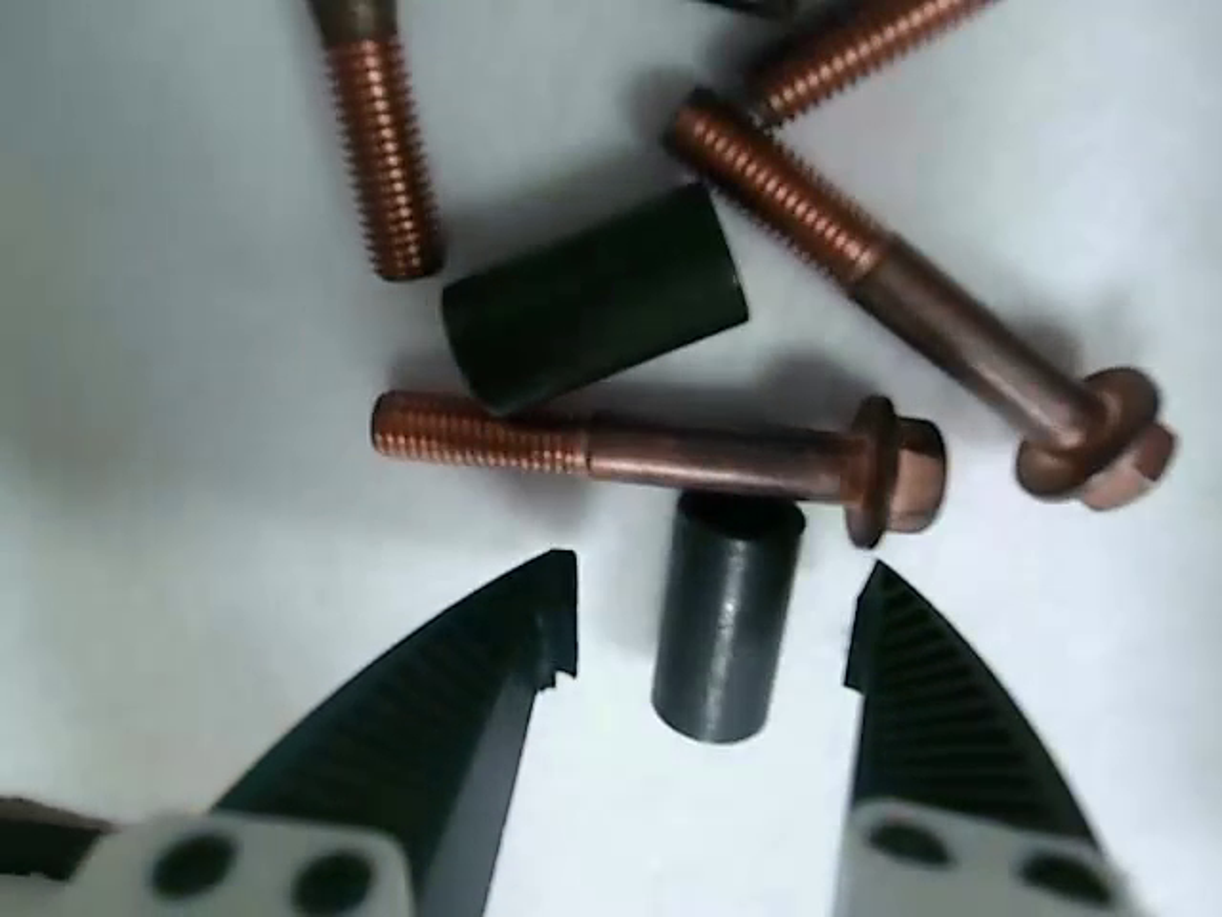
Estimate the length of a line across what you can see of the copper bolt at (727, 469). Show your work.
Real size ~ 6.0 cm
Edge pixels: (483, 467), (945, 472)
Size in the image = sqrt((945 - 483)**2 + (472 - 467)**2) = 462 px
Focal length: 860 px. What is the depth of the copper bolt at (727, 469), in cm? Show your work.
Distance from the camera = focal length * real size / size in the image = 860 * 6.0 / 462 = 11.2 cm
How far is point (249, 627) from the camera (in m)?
0.13
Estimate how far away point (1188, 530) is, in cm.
13.2
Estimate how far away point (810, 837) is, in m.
0.16
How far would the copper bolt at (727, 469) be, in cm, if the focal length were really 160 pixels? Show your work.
Distance from the camera = focal length * real size / size in the image = 160 * 6.0 / 462 = 2.1 cm
